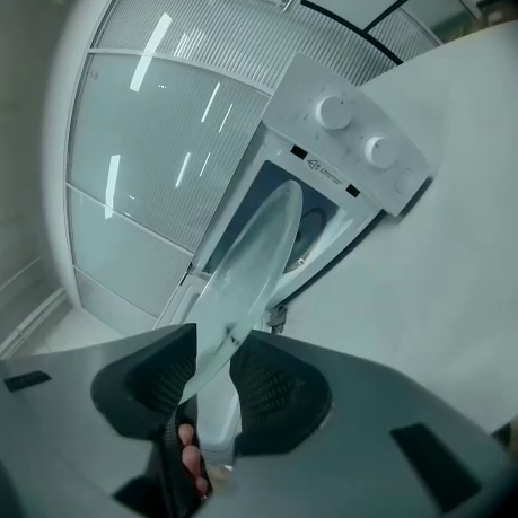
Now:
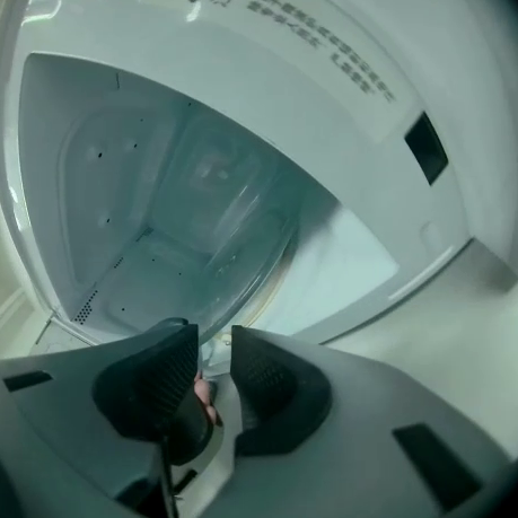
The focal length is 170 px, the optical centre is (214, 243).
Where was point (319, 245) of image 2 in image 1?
[333, 219]
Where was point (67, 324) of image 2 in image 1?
[198, 274]
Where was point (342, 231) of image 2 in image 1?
[340, 213]
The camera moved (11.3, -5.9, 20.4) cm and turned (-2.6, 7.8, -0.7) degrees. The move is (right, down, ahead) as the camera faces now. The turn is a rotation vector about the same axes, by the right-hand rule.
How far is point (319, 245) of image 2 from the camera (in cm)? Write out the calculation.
In image 1: (333, 219)
Lens distortion: too large to triangulate
Depth by eye ≈ 11.4 cm
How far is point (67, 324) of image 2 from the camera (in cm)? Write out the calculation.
In image 1: (198, 274)
Lens distortion: too large to triangulate
Depth by eye ≈ 17.9 cm
